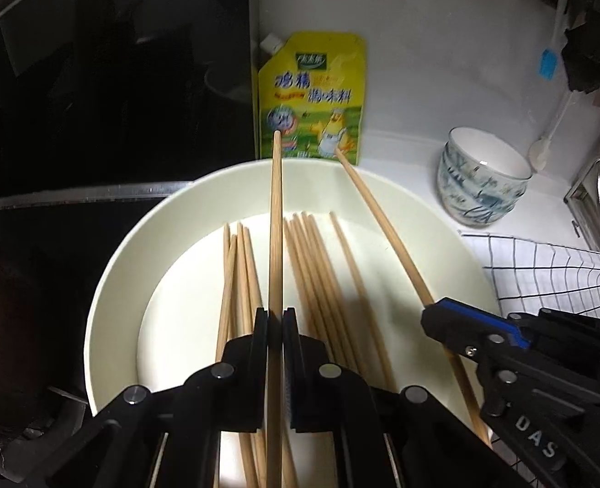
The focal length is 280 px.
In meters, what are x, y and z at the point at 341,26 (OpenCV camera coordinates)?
(0.052, -0.238, 0.239)

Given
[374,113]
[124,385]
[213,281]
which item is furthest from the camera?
[374,113]

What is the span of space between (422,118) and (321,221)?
0.720ft

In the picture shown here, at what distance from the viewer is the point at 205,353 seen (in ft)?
0.622

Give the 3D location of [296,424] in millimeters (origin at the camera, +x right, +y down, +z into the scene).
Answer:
(0, 50, 66)

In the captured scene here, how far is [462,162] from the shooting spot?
0.262 m

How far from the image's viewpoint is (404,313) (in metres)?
0.223

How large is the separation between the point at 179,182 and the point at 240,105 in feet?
0.397

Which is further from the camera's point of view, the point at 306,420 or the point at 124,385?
the point at 124,385

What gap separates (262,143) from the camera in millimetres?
320

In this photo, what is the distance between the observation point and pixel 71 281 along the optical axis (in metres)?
0.221

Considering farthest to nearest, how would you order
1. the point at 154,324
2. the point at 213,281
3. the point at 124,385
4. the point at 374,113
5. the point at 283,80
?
the point at 374,113, the point at 283,80, the point at 213,281, the point at 154,324, the point at 124,385

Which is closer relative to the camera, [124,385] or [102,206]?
[124,385]

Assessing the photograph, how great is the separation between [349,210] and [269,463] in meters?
0.220

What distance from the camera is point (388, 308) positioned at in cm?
22.5

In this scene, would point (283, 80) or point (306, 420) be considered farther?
point (283, 80)

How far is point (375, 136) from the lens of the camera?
35.2cm

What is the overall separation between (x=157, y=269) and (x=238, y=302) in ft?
0.242

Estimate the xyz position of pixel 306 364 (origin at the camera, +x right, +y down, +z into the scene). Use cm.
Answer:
(0.3, 3.8, 8.2)

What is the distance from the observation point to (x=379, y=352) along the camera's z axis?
0.200m

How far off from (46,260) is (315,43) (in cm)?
39.6

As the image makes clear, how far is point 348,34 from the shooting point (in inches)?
9.60

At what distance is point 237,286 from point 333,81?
24.6 cm
